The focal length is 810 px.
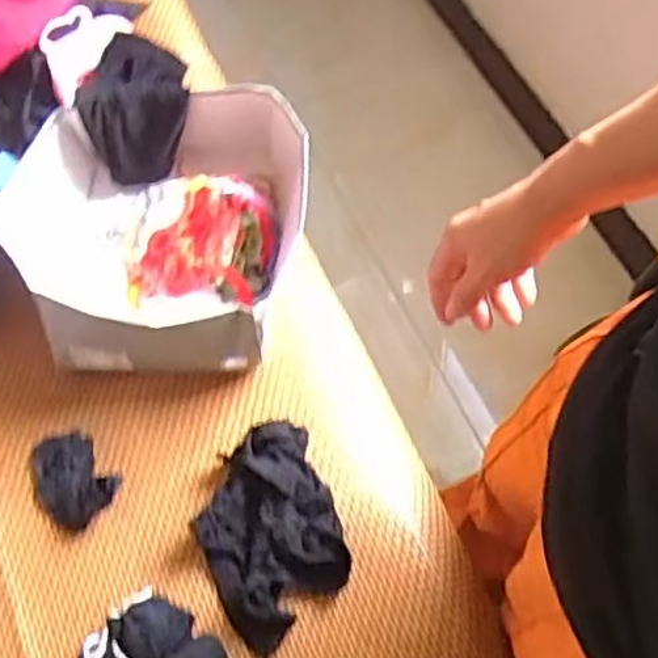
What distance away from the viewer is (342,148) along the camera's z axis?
1624 millimetres

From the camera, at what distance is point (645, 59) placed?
6.172ft

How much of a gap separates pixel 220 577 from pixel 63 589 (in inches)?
5.88

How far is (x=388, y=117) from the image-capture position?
1.71 metres

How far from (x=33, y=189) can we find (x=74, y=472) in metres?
0.35

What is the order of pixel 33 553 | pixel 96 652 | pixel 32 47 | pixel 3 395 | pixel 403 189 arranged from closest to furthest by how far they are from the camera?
1. pixel 96 652
2. pixel 33 553
3. pixel 3 395
4. pixel 32 47
5. pixel 403 189

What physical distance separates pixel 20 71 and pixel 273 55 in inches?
35.08

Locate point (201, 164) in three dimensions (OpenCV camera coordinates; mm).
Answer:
(-156, -201, 974)

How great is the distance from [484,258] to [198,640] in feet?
1.42

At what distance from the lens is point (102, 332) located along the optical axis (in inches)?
29.89

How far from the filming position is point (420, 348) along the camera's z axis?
1488 millimetres

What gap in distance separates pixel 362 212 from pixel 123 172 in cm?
71.1

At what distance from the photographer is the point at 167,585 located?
0.75m

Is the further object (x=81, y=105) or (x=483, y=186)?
(x=483, y=186)

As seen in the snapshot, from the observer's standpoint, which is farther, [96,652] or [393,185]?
[393,185]

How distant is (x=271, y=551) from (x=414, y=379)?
0.75 m

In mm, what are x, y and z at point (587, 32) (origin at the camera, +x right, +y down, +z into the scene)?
(567, -658, 1854)

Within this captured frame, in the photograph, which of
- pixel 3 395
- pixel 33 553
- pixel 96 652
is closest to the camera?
pixel 96 652

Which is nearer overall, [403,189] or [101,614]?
[101,614]

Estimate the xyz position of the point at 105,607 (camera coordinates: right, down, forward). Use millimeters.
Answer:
(-208, 258, 743)

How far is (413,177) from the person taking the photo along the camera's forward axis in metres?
1.60

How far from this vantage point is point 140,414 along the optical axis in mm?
824

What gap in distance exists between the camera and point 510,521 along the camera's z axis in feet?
2.89
